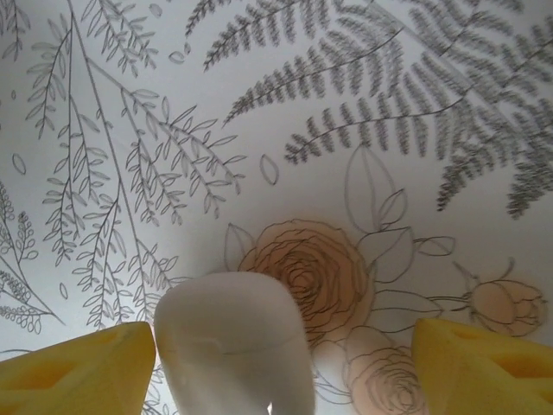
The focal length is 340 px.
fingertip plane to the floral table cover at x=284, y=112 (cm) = 3.4
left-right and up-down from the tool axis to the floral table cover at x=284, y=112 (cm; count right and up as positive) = 0.1, 5.5
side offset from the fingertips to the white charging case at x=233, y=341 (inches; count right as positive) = -0.5
